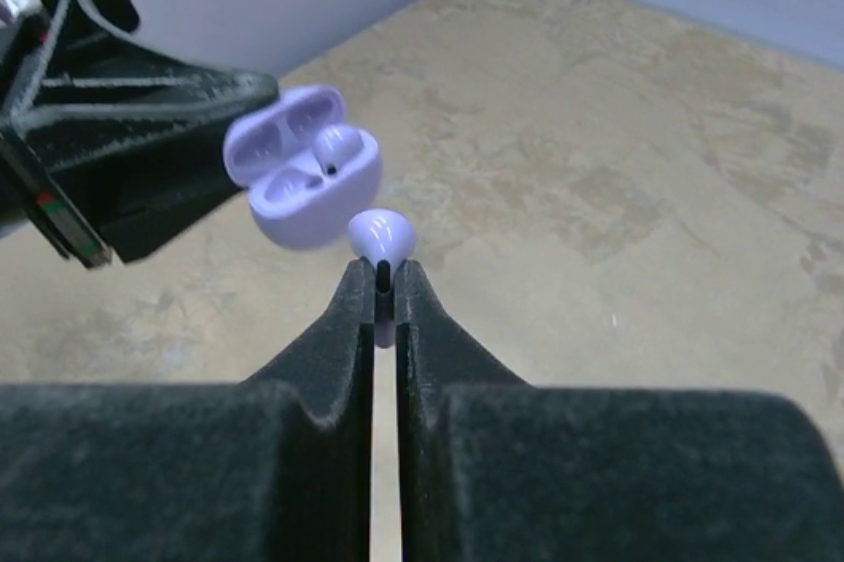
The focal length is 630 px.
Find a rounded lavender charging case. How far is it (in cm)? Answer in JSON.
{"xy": [308, 167], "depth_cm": 20.9}
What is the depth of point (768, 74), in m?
0.533
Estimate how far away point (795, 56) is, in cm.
54.3
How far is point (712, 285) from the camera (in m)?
0.399
